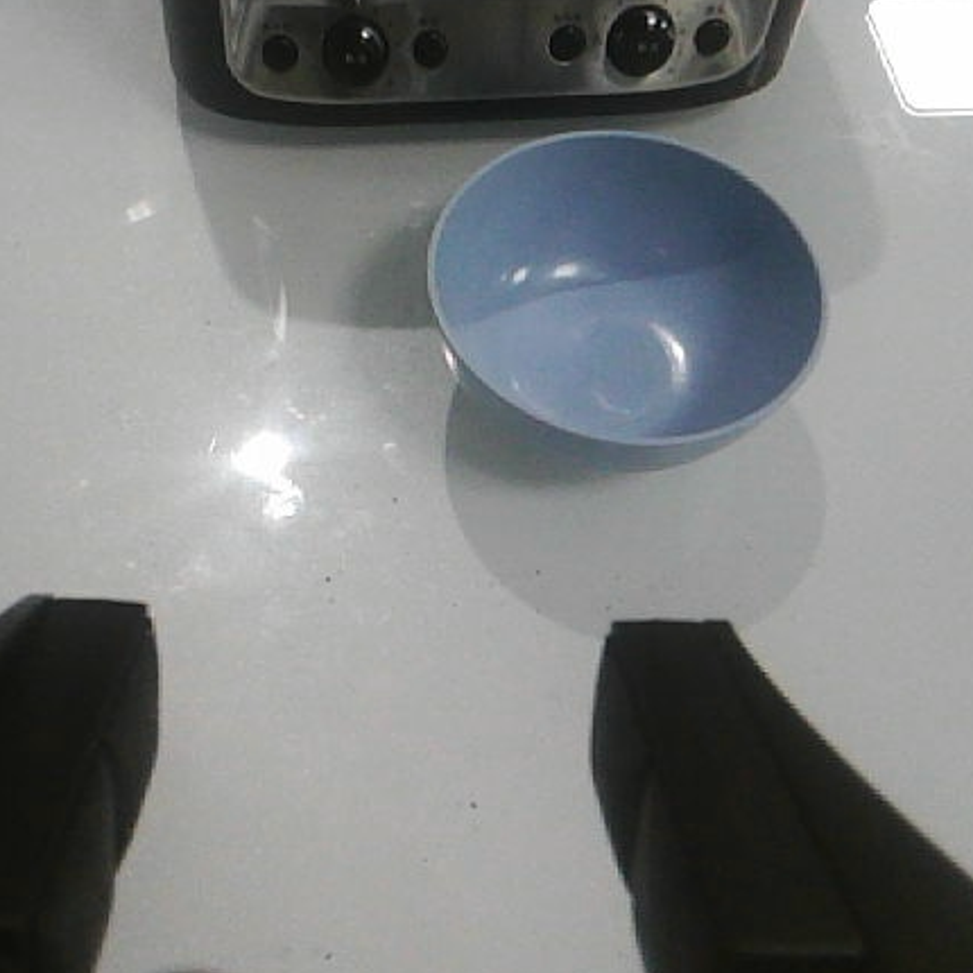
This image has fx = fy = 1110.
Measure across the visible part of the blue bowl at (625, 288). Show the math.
Physical span ≈ 13.2 cm
Opposite edges: (462, 189), (787, 395)
Apparent span = √((787 − 462)² + (395 − 189)²) = 385 px
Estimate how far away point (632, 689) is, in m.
0.101
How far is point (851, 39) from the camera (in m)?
0.530
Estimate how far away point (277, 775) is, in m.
0.343
